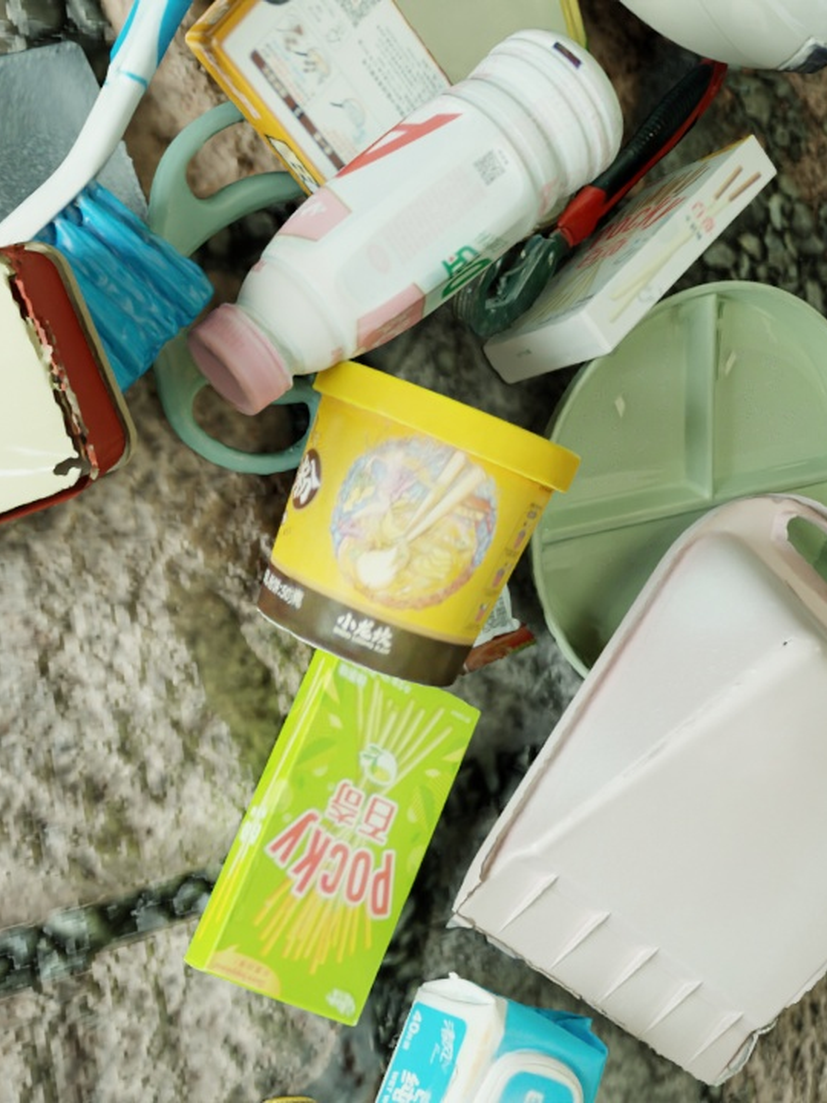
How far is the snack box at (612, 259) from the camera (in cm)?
71.0
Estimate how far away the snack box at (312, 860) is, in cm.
63.9
